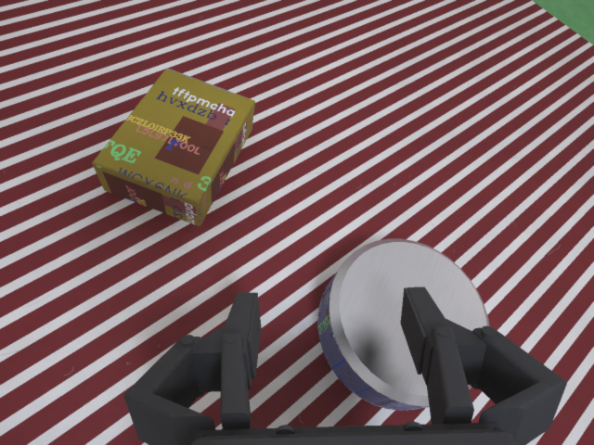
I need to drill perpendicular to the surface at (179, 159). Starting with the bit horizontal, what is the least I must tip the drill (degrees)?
90 degrees
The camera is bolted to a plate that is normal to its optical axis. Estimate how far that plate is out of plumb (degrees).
60 degrees
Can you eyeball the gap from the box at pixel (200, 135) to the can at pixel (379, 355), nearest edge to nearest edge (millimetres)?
83 millimeters
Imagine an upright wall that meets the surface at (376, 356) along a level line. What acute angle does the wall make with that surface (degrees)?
90 degrees
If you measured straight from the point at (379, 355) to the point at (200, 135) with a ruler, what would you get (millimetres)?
156 millimeters
